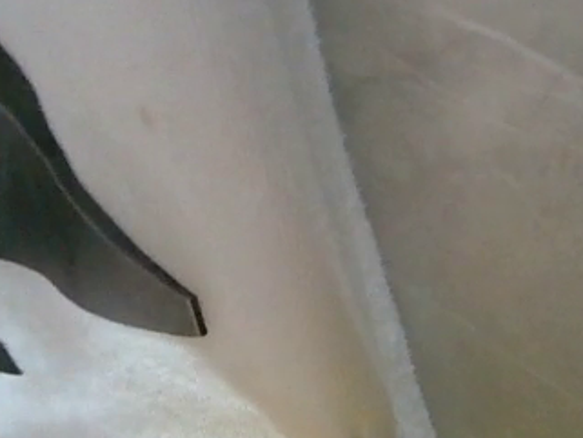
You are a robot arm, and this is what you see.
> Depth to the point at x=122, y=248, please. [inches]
Estimated at 4.0 inches.
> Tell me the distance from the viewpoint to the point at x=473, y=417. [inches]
The camera is 3.7 inches from the point at x=473, y=417.
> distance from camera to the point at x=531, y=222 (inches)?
Its depth is about 3.0 inches.
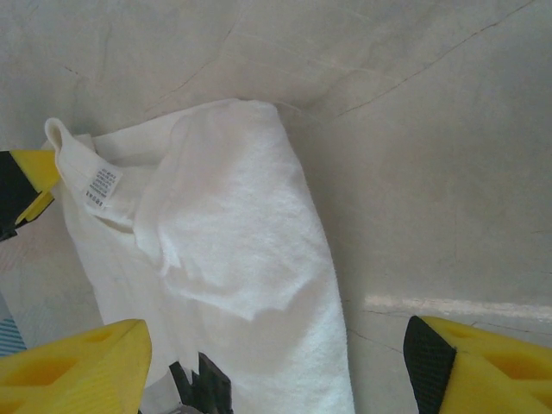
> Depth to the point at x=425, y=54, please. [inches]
Estimated at 4.8 inches.
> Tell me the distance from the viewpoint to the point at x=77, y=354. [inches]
The camera is 2.8 inches from the point at x=77, y=354.
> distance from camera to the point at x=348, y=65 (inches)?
Its depth is about 5.5 inches.
